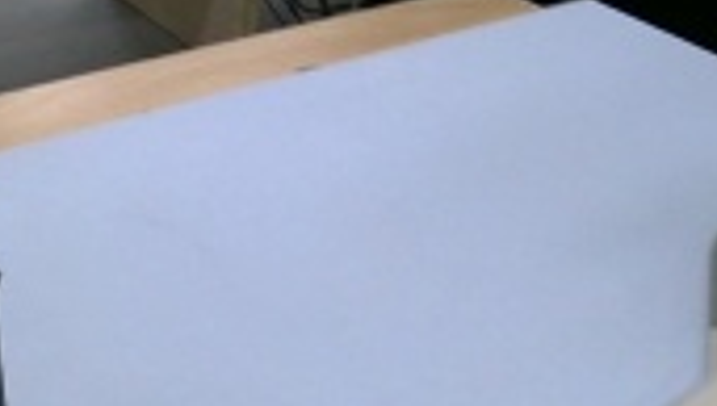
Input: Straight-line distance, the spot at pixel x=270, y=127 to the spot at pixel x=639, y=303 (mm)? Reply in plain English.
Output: approx 217 mm
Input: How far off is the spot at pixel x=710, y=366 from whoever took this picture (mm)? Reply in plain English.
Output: I'd say 380 mm.
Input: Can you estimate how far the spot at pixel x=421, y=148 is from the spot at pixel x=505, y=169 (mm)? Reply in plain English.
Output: I get 47 mm.
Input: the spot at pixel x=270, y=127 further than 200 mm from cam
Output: yes
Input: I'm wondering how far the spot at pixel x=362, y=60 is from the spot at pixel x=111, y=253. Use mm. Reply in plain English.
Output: It comes to 252 mm.
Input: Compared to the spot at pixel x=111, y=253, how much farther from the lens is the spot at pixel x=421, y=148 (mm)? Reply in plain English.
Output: Something like 110 mm.
